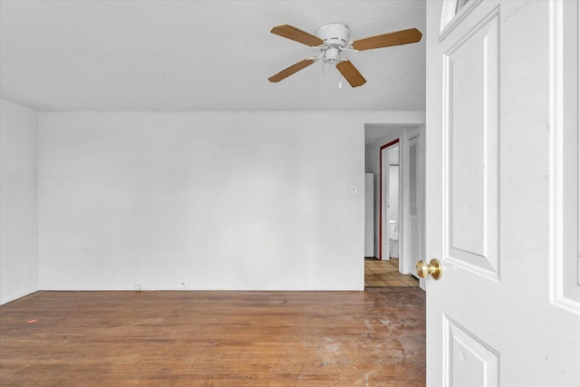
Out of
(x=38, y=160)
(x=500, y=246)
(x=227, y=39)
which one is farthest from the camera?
(x=38, y=160)

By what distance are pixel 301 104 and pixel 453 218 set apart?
3.02 meters

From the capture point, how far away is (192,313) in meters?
3.16

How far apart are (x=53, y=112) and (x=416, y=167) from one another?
502 cm

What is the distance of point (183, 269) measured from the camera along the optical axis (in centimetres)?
390

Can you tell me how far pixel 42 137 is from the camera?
12.8ft

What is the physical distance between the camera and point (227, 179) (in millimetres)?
3934

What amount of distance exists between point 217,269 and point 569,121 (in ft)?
12.6

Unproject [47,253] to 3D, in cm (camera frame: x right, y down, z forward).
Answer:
(-316, 78, 389)

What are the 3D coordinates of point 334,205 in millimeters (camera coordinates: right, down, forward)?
(589, 155, 3914)

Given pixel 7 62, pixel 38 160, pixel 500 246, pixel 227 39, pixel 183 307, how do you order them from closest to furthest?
pixel 500 246 < pixel 227 39 < pixel 7 62 < pixel 183 307 < pixel 38 160

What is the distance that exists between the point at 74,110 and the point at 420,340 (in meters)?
4.74

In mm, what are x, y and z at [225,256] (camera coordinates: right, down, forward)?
(-851, 833, 3916)

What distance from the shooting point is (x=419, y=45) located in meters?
2.22

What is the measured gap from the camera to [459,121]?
0.83 meters

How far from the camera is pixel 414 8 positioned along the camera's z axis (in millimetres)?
1723

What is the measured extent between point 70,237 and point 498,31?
15.6ft

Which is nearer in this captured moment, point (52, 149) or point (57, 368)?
point (57, 368)

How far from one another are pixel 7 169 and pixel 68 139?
2.38ft

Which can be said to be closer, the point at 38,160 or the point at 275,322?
the point at 275,322

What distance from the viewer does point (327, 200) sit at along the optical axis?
391 centimetres

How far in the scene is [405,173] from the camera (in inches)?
185

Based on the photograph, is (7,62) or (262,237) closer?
(7,62)
